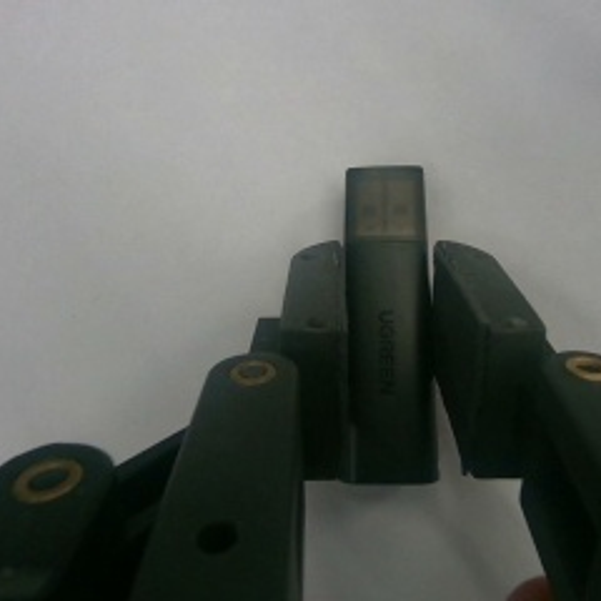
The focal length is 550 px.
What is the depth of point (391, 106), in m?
0.124
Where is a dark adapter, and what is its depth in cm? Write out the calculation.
Location: (389, 444)
Edges: (389, 169), (389, 482)
Size in pixels = 482 - 169 = 313 px
Physical size ≈ 5.5 cm
Depth = focal length × physical size / size in pixels = 550 × 5.5 / 313 = 9.7 cm
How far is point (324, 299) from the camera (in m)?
0.083
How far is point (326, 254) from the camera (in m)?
0.097
